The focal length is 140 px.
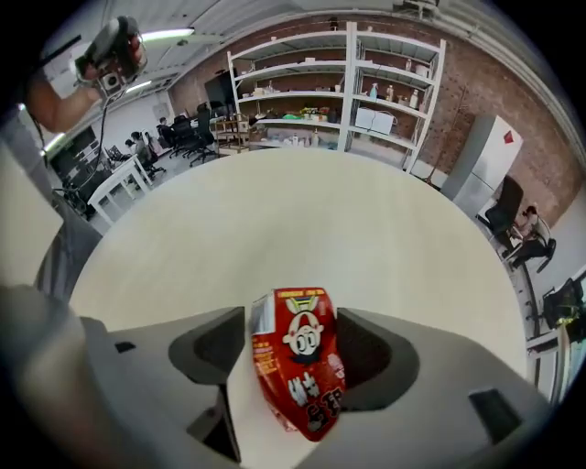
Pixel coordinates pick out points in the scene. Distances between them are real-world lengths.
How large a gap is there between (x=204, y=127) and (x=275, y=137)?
1.39 m

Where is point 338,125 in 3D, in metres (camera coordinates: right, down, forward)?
(0.698, -1.637, 1.573)

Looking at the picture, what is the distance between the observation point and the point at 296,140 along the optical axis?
2.12 meters

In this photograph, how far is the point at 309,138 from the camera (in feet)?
6.90

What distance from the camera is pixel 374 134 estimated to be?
1410 millimetres

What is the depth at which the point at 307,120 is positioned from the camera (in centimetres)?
176.7

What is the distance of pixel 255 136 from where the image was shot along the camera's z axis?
2.31 meters

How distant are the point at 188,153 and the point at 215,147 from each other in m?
1.02

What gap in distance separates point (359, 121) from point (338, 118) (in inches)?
13.94

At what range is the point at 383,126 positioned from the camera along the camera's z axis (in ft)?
4.24

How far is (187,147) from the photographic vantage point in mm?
2023

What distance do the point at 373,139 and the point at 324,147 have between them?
86.7 centimetres

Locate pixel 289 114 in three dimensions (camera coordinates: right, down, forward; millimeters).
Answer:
(9, -2141, 1870)

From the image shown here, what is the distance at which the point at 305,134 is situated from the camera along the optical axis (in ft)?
7.38

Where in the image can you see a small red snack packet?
(298, 366)
